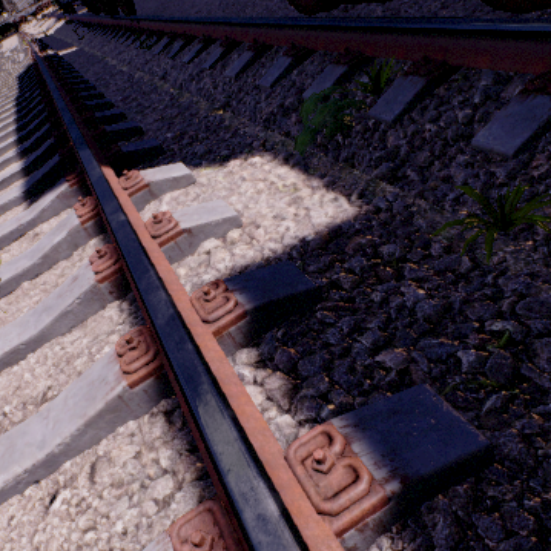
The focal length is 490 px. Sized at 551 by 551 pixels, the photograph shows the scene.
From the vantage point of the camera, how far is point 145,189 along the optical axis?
284cm

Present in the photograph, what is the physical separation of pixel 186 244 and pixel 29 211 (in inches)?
72.2

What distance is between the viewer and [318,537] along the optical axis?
0.93 m

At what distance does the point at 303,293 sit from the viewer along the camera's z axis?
167 centimetres

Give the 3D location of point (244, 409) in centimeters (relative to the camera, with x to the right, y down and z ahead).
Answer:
(-8, 35, 124)

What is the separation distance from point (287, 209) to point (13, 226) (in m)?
2.13

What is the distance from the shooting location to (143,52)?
7697 millimetres

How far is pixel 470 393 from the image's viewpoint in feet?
4.22

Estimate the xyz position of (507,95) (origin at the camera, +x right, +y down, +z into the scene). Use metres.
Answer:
(1.03, -0.80, 2.31)

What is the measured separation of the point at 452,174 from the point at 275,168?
1072 millimetres

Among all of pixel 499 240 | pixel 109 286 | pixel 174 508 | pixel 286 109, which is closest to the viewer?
pixel 174 508

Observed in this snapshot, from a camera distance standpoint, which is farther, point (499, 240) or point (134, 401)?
point (499, 240)

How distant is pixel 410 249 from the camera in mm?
1894

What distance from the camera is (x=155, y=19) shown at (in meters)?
7.89

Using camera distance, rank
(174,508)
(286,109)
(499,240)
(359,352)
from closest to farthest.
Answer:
(174,508), (359,352), (499,240), (286,109)

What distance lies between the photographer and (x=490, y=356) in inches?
54.0

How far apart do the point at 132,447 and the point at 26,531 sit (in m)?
0.38

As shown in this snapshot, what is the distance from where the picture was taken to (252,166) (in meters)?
2.99

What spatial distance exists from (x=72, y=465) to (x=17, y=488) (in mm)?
188

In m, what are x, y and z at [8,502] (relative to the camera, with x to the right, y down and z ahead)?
(-0.87, 0.74, 1.51)

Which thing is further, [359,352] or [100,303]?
[100,303]

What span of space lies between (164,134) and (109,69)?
16.3 ft
